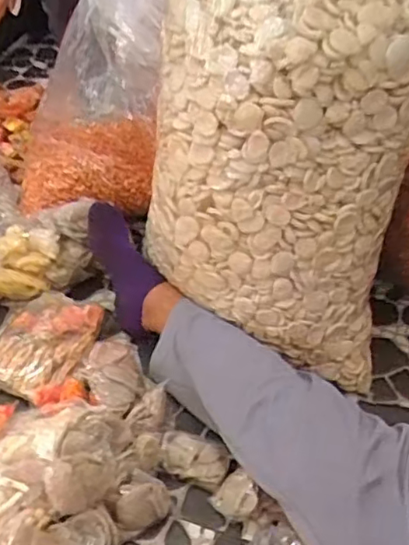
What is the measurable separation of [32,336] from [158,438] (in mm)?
295

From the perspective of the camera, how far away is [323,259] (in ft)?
2.753

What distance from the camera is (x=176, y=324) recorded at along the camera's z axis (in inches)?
34.93

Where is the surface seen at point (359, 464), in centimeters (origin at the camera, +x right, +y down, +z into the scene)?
(17.2, 21.3, 64.2)

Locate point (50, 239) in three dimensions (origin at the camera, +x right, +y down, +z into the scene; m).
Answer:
(-0.271, -0.056, 1.073)

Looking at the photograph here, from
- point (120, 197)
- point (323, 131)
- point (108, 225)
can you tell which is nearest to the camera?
point (323, 131)

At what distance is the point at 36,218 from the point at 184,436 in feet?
1.601

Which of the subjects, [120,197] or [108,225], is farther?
[120,197]

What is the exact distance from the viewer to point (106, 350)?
0.979 m

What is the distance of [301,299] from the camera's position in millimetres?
871

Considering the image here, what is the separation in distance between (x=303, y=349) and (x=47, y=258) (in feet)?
1.581

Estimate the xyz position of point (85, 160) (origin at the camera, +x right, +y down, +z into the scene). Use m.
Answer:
(-0.221, -0.206, 1.144)

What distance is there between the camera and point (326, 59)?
66.2 cm

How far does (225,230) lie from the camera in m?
0.814

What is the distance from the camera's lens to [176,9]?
692 mm

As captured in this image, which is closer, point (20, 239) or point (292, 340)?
point (292, 340)

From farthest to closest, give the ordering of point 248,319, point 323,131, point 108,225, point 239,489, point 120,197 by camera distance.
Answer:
point 120,197 → point 108,225 → point 248,319 → point 239,489 → point 323,131

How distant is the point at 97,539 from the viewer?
0.734 meters

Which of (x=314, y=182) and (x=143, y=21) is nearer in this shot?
(x=314, y=182)

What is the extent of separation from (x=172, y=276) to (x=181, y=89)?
0.992ft

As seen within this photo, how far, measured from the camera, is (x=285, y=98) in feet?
2.277

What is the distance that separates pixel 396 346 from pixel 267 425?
0.392 meters

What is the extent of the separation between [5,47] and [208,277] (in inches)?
44.84
